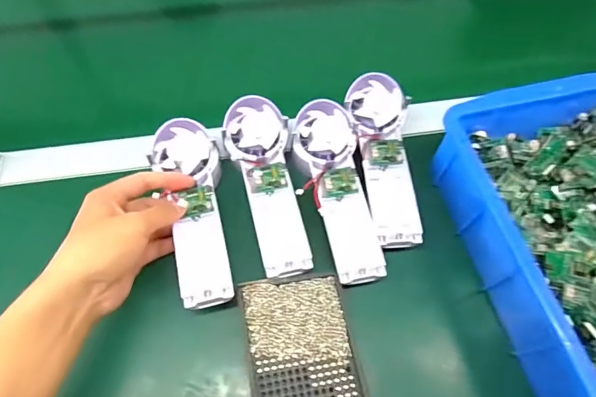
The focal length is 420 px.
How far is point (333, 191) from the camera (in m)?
0.379
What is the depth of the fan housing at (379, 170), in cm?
42.1
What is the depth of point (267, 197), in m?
0.385
